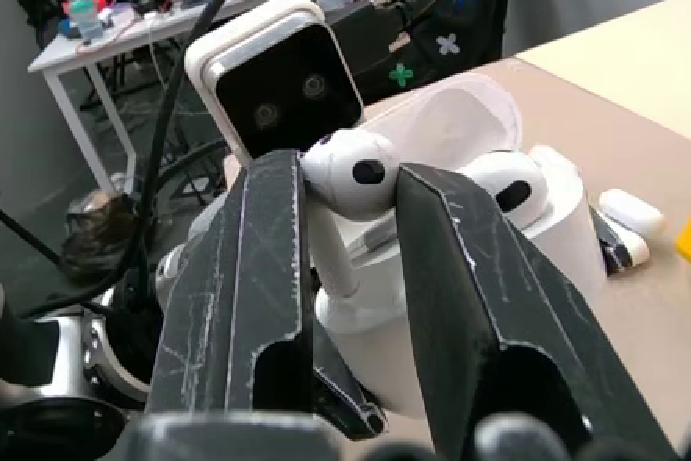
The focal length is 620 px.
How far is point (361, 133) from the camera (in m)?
0.103
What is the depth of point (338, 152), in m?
0.099
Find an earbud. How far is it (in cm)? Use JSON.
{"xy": [352, 166], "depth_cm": 9.7}
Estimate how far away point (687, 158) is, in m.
0.471
